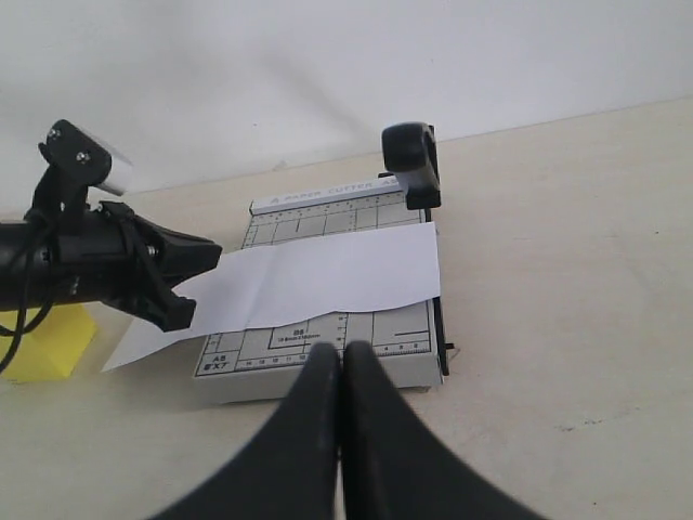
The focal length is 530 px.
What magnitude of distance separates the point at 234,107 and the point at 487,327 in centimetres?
41.2

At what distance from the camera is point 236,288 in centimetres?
45.8

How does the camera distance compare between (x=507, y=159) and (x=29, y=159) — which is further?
(x=29, y=159)

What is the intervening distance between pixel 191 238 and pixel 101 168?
0.370 ft

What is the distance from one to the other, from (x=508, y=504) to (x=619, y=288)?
0.394 metres

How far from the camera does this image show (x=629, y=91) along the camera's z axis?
594mm

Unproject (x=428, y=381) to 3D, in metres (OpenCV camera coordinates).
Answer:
(0.060, 0.104, 0.368)

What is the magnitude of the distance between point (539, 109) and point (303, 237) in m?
0.324

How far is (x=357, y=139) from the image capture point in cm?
66.6

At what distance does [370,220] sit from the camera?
0.491 m

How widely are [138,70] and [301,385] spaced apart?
2.063 ft

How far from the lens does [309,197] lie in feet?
1.762

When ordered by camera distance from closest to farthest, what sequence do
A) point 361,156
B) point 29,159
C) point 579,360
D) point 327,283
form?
point 579,360 → point 327,283 → point 361,156 → point 29,159

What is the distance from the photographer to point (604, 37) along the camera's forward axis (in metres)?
0.561

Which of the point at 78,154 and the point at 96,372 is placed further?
the point at 96,372

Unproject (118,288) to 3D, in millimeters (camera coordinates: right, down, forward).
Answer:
(-156, 41, 378)

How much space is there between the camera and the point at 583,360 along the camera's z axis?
36.6cm

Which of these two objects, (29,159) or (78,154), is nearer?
(78,154)

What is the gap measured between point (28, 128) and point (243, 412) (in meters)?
0.527

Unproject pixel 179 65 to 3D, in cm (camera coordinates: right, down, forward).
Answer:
(-18.9, -19.2, 62.8)

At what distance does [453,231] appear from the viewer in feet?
1.675

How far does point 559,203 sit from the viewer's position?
504 millimetres

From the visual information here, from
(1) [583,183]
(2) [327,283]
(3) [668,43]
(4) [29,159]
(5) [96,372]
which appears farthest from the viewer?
(4) [29,159]
